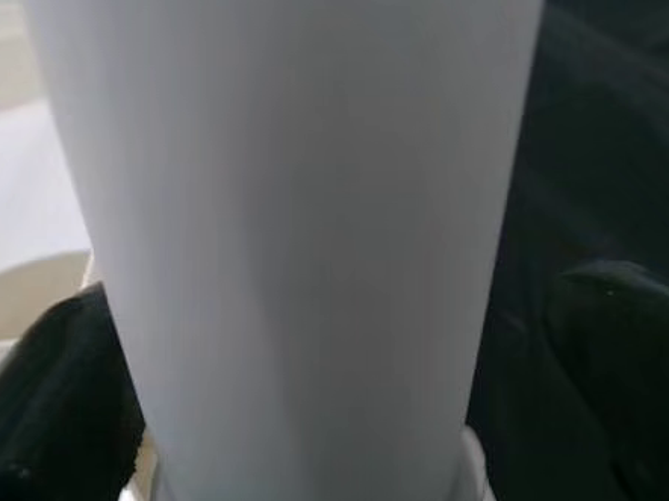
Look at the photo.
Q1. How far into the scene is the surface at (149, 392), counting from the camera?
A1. 6.4 cm

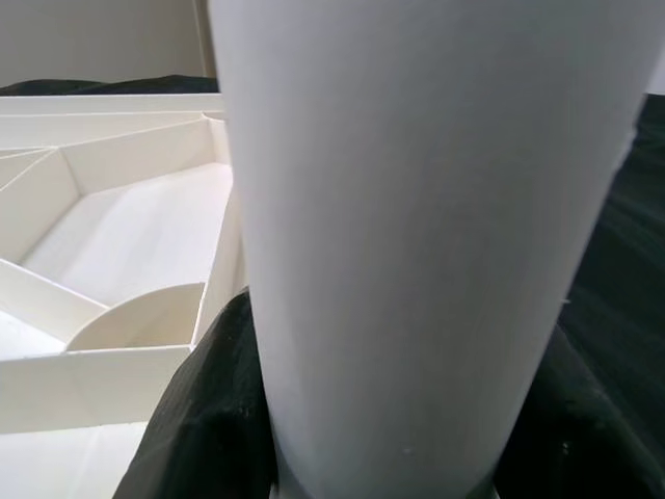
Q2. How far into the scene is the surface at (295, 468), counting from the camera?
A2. 6.1 cm

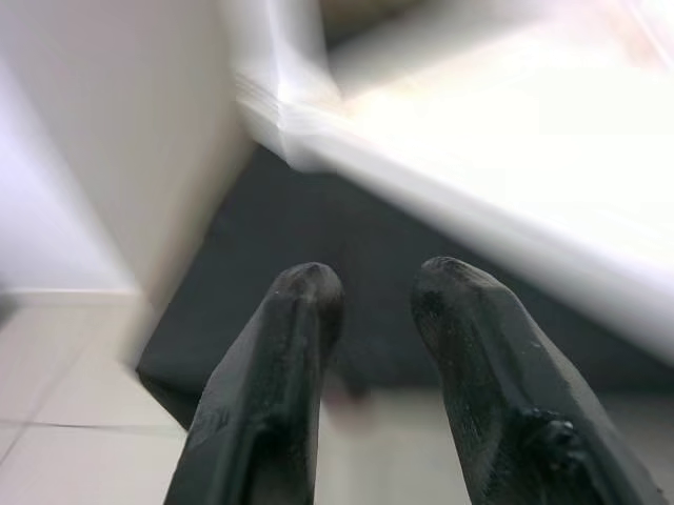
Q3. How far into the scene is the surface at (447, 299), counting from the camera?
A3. 8.1 cm

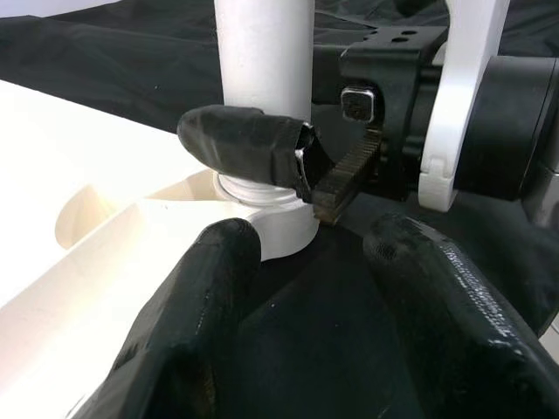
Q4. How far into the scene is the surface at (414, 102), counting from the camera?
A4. 11.1 cm

